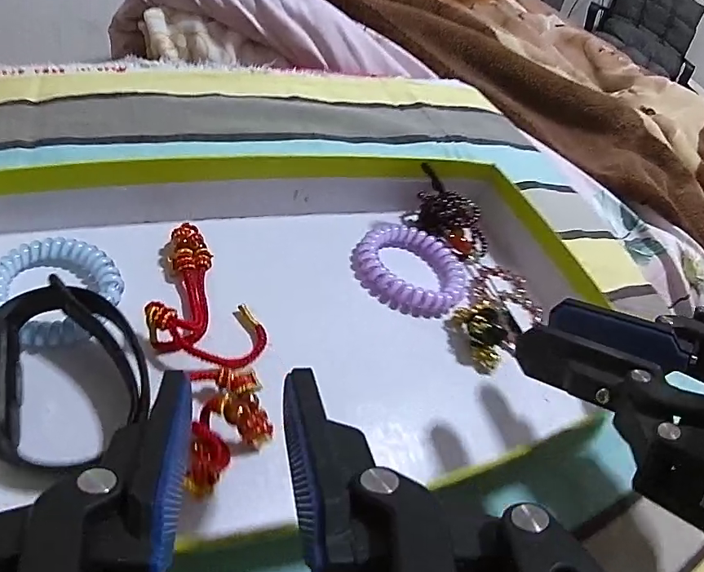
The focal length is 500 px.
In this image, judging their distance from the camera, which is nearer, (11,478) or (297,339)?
(11,478)

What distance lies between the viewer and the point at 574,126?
618 millimetres

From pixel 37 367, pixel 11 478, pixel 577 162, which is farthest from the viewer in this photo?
pixel 577 162

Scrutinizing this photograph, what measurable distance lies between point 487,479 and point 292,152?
20.5 centimetres

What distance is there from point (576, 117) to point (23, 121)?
649 millimetres

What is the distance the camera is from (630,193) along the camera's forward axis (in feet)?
1.694

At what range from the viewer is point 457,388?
202mm

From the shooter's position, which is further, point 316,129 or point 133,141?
point 316,129

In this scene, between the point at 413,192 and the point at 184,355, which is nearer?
the point at 184,355

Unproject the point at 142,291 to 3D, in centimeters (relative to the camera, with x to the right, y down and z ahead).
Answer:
(-8.2, 0.3, 18.4)

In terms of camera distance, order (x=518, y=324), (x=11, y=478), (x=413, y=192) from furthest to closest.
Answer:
1. (x=413, y=192)
2. (x=518, y=324)
3. (x=11, y=478)

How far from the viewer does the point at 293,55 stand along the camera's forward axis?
1.696 ft

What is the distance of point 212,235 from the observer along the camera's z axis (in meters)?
0.216

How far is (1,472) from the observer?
0.118 metres

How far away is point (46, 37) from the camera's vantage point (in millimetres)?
961

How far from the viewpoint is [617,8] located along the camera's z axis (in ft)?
6.088

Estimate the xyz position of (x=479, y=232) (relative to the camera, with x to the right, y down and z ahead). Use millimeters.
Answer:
(71, -28, 271)

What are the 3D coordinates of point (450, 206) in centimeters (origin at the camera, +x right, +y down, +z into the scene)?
(5.1, -3.9, 25.2)

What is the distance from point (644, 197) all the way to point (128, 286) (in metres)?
0.556

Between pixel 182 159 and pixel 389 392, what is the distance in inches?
5.06

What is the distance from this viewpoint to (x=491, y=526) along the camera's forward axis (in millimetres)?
78

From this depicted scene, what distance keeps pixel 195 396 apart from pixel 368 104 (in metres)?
0.270

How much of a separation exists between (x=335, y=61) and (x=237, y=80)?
0.681 ft
